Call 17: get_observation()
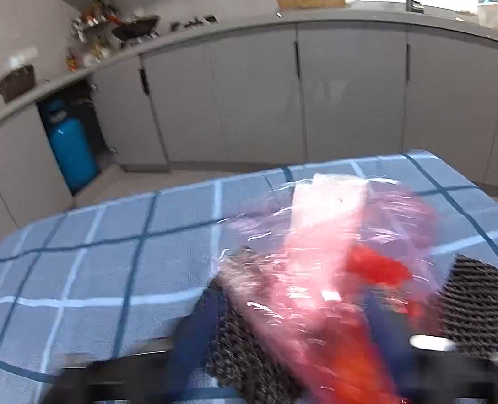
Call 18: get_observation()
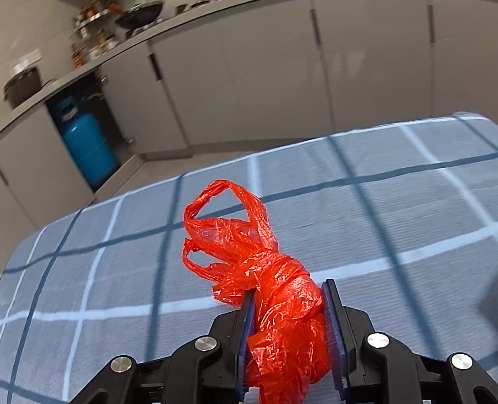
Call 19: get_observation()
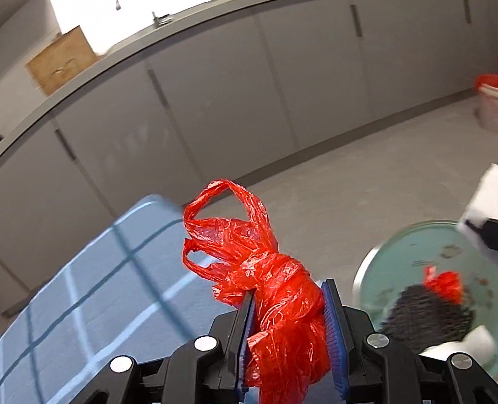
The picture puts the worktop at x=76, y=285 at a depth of 0.33m.
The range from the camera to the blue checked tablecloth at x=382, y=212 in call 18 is 0.24m.
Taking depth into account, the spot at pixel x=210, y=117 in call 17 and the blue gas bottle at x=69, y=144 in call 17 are 0.95m apart.
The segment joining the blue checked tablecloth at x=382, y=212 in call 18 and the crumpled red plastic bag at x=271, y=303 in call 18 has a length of 0.18m.
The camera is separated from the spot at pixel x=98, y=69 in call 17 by 1.41m.
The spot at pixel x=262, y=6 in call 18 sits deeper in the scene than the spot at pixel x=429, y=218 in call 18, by 0.70m.
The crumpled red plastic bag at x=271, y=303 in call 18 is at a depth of 0.10m.
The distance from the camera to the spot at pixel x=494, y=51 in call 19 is 1.10m.
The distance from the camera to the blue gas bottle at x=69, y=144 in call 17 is 1.48m.
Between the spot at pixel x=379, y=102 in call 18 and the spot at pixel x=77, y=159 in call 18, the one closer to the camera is the spot at pixel x=379, y=102 in call 18.
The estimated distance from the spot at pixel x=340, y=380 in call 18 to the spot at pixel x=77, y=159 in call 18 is 1.82m.
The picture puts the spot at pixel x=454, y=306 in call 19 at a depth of 0.26m.
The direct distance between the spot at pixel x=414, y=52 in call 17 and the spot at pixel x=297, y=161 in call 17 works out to 0.72m.
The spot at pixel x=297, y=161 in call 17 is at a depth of 1.31m.
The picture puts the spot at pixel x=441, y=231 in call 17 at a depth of 0.27m.
